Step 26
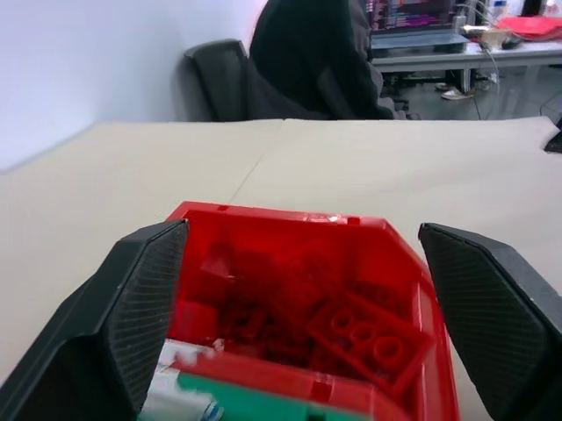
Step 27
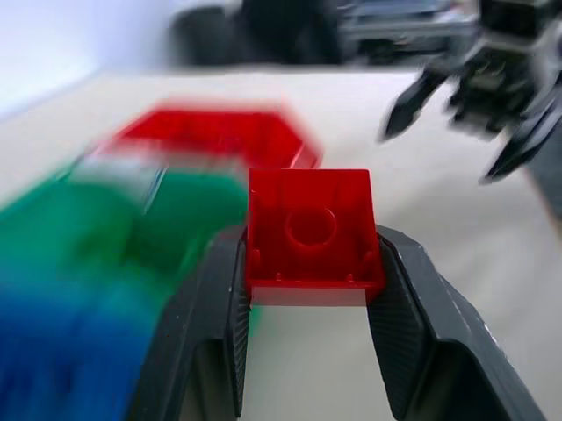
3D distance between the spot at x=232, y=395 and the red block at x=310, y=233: 43mm.
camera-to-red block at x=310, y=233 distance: 93mm.
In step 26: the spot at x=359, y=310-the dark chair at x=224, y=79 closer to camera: The spot at x=359, y=310.
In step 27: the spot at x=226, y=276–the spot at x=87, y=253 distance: 204mm.
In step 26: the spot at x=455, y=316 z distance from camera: 83mm.
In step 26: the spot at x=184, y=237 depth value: 100mm.
